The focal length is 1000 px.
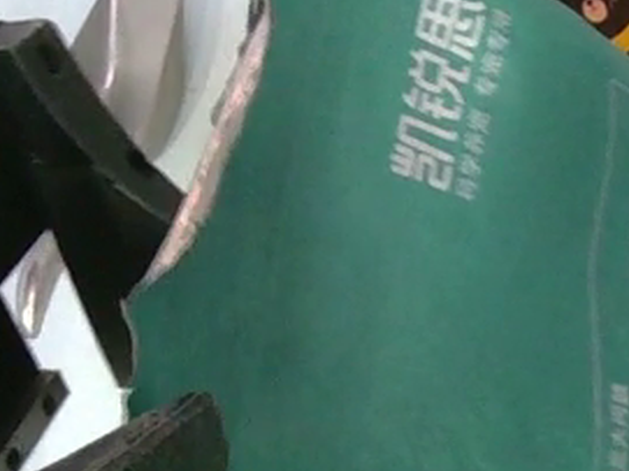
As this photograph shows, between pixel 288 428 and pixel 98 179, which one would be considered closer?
pixel 288 428

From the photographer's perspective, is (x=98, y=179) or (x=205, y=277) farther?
(x=98, y=179)

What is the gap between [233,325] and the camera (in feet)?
0.533

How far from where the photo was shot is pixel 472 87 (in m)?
0.183

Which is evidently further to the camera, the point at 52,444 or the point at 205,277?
the point at 52,444

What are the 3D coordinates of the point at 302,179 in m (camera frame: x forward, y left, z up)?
(0.168, 0.001, 0.009)

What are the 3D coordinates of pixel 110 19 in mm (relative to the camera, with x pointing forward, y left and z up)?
(661, 121, 132)

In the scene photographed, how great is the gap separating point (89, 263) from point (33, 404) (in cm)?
3.9

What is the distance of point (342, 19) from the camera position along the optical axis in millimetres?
173

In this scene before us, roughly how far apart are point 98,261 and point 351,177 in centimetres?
11.4

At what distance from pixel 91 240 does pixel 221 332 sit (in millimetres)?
113

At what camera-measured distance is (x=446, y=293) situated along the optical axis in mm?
177

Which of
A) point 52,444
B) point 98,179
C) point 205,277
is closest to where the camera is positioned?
point 205,277

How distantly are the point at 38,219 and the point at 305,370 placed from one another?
0.402 feet

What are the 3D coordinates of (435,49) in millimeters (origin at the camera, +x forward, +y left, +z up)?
(181, -22, 33)

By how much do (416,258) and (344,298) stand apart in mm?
15

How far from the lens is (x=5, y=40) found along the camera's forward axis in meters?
0.252

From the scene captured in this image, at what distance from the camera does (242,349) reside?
163mm

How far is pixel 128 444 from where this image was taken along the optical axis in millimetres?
122

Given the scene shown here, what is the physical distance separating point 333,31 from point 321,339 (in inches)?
2.03

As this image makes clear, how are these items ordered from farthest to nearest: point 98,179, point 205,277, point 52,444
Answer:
point 52,444 → point 98,179 → point 205,277

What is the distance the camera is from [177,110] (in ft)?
2.138

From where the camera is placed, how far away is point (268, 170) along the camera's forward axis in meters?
0.166
